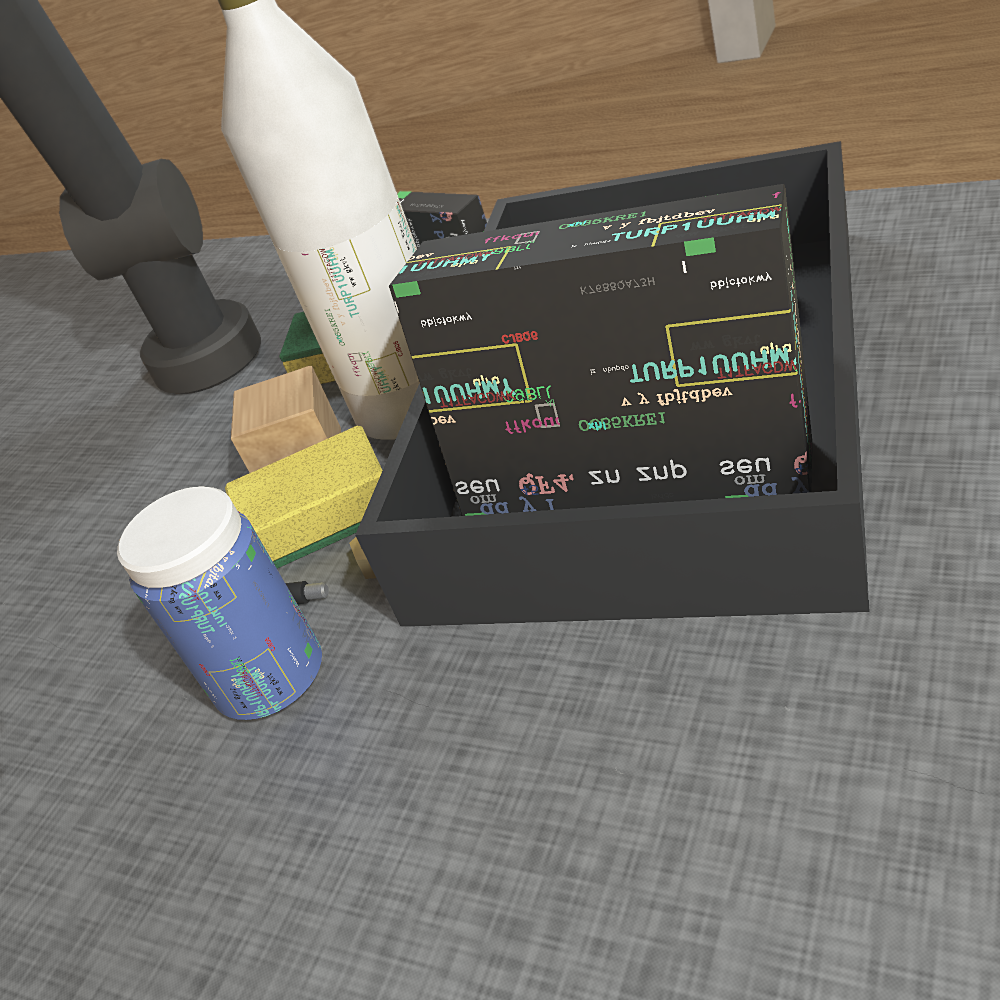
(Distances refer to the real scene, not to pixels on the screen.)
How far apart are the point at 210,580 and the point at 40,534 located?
34.0cm

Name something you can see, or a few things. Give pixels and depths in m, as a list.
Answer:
- sponge (309, 495): 0.694 m
- cube (281, 418): 0.728 m

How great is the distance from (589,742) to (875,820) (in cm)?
13.8

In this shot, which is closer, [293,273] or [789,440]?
[789,440]

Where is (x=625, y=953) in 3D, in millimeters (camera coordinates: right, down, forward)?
(52, 188, 449)

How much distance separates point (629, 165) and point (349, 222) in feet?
7.057

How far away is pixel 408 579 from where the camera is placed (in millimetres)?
602

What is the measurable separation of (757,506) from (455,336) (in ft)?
0.627

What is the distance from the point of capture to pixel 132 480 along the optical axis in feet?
2.744

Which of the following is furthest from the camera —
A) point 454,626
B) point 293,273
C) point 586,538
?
point 293,273

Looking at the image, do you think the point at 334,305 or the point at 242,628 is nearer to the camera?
the point at 242,628

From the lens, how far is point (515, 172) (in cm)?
283.9

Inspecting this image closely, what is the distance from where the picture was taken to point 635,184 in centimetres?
81.3

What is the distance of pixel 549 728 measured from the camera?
547 millimetres

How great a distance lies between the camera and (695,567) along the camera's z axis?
0.550 meters

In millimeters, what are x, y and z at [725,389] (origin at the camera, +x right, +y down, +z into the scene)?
(120, -59, 574)

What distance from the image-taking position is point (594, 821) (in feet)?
1.640

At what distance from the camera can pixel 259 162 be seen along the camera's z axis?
649mm
